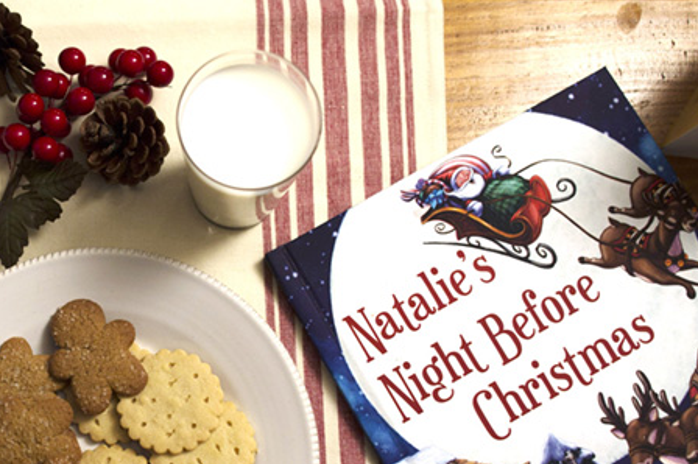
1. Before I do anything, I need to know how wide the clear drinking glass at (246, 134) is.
7.2 centimeters
